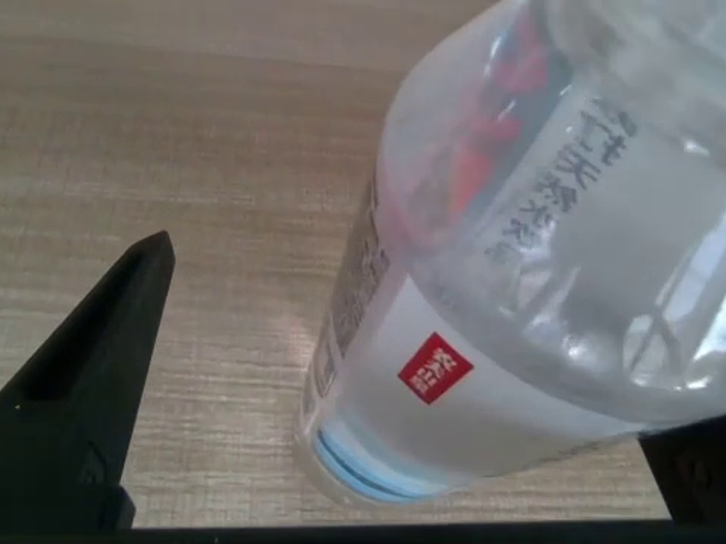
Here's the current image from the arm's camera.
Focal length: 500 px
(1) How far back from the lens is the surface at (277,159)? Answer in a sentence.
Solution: The surface at (277,159) sits about 10.5 inches away.
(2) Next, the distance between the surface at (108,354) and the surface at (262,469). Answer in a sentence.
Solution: That's roughly 4.7 inches.
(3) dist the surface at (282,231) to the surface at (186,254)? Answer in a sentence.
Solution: I get 1.9 inches.
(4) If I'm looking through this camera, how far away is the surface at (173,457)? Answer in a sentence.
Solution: The depth is 7.0 inches.
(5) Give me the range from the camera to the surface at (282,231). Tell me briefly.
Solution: 9.5 inches or so.
